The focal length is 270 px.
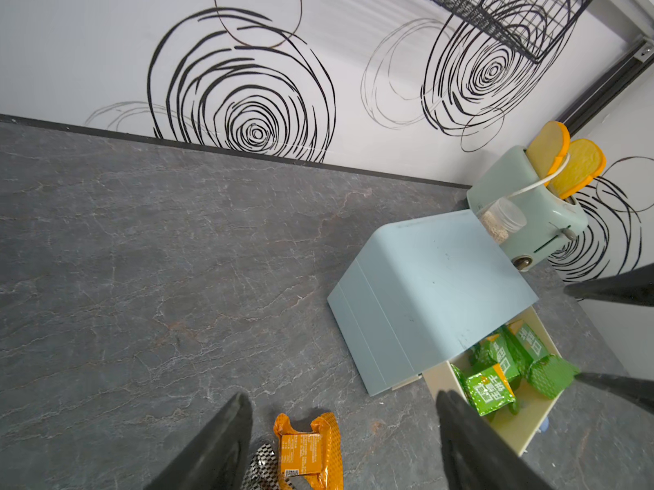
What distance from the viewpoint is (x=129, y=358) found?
286mm

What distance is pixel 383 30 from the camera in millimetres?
455

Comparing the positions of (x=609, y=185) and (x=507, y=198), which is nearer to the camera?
(x=507, y=198)

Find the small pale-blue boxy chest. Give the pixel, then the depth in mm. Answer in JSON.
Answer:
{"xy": [434, 288], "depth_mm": 251}

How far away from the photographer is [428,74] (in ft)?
1.753

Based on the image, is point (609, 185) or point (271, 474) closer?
point (271, 474)

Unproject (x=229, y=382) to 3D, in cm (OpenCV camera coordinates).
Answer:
(-10.3, 14.0, 30.2)

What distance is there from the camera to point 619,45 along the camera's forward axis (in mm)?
592

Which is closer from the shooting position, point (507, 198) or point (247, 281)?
point (247, 281)

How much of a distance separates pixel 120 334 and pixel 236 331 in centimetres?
11.2

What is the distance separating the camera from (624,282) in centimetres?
19.3

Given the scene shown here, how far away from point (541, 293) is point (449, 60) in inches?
20.14

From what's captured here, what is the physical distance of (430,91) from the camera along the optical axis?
22.23 inches

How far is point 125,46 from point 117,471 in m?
0.465

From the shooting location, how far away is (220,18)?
1.295ft

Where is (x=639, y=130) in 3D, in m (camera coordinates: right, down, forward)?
(0.712, -0.246, 0.580)

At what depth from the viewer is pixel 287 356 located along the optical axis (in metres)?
0.337

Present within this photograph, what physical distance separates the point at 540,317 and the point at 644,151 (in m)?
0.430
